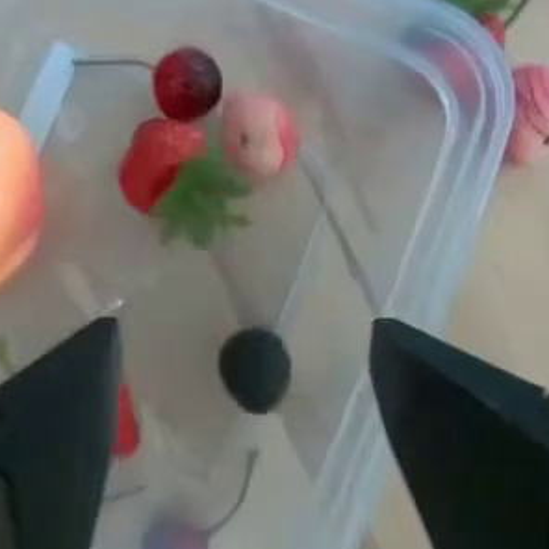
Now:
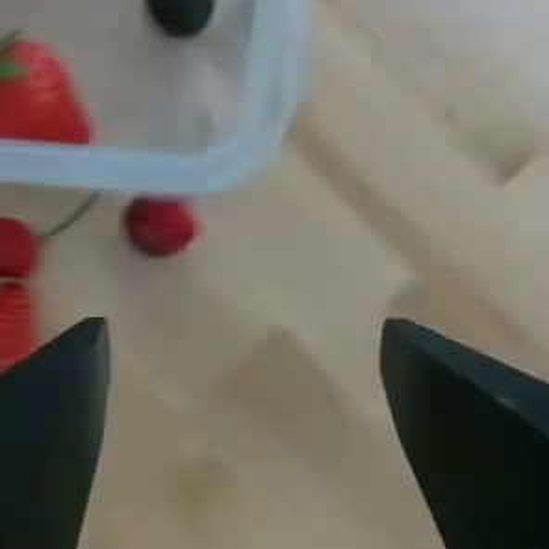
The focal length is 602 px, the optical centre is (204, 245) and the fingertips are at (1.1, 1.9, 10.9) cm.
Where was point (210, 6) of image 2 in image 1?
[284, 384]
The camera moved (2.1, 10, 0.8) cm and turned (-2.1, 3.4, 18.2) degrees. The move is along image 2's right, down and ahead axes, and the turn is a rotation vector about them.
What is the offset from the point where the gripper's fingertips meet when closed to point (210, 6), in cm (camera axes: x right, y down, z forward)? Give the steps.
In image 1: (284, 384)
Lens distortion: small
With the camera's turn undone = (284, 384) rotated by (2.1, -3.4, -18.2) degrees = (283, 335)
Disparity in y = 335 - 6 = 329 px
Pixels from centre = 335 - 245 = 90 px
Depth = (focal length · move down - pixels from centre · move ahead) / disparity = (602 · 10 - 90 · 0.8) / 329 = (6020 - 72) / 329 = 5948 / 329 = 18.1 cm
Right of the camera = (x - centre x) · depth / focal length = (210 - 204) · 18.1 / 602 = 0.2 cm
Down from the camera = (y - centre y) · depth / focal length = (6 - 245) · 18.1 / 602 = -7.2 cm
From the fingertips = (right, down, depth) - fingertips = (0.2, -7.2, 18.1) - (1.1, 1.9, 10.9) = (-0.9, -9.1, 7.2) cm
Is that point where the fingertips would close? no
